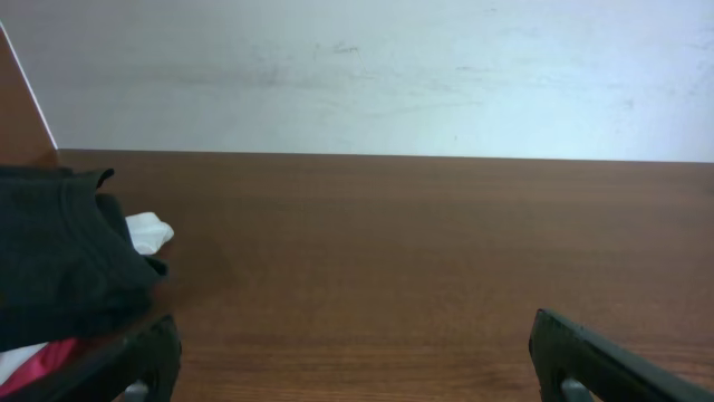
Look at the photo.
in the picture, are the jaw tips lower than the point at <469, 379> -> no
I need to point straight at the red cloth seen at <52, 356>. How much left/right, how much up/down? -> left: 8.8 inches, down: 5.8 inches
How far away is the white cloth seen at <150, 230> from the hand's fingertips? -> about 14.0 inches
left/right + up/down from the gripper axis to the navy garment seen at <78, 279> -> left: 7.7 inches, down: 3.5 inches
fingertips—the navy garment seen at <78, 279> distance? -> about 9.9 inches
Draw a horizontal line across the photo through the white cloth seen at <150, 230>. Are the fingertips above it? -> no
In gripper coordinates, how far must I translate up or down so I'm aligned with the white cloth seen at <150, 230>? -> down: 4.8 inches
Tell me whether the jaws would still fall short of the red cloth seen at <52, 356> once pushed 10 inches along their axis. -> no
